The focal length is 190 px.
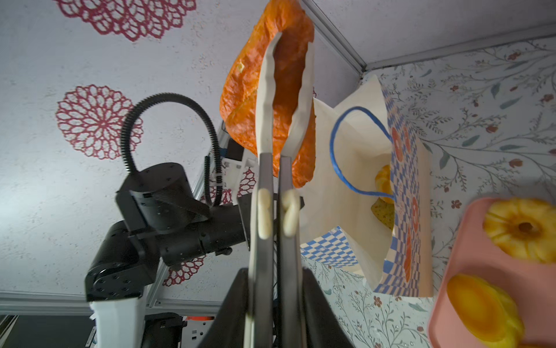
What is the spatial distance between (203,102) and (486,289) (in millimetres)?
686

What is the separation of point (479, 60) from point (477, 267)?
408 mm

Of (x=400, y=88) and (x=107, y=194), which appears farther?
(x=400, y=88)

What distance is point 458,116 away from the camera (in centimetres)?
42.6

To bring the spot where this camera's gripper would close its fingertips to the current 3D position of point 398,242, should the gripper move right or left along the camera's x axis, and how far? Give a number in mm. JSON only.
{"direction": "right", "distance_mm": 139}

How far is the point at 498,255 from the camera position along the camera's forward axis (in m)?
0.31

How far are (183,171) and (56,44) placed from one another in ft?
1.60

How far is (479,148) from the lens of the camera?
37.9 cm

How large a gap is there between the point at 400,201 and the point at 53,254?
0.81 meters

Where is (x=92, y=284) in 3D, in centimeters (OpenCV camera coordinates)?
(-20.5, 12.0, 21.7)

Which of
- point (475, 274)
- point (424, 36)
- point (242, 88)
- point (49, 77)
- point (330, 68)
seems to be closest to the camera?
point (242, 88)

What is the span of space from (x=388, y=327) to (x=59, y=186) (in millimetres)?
816

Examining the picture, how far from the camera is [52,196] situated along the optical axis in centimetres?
47.9

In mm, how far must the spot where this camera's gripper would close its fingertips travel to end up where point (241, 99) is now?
119

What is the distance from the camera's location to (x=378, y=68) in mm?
665

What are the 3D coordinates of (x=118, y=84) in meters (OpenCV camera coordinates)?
(-0.390, -0.196, 0.478)

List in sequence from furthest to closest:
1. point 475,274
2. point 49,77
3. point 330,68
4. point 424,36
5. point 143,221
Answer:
1. point 330,68
2. point 424,36
3. point 49,77
4. point 475,274
5. point 143,221

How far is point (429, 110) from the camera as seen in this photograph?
1.573ft

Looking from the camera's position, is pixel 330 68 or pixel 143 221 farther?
pixel 330 68

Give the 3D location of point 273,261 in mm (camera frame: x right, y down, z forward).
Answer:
(-1, 33, 75)

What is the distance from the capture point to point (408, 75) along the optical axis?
1.839 ft

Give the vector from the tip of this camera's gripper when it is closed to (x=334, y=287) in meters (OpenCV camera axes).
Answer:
(0.158, 0.247, 0.427)

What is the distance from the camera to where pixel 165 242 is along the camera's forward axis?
9.50 inches

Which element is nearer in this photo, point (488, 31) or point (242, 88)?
point (242, 88)

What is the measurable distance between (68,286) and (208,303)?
418mm

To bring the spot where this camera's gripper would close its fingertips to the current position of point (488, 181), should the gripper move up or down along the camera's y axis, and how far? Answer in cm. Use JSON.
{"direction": "up", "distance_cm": 2.9}

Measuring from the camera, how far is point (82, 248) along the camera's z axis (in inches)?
20.97
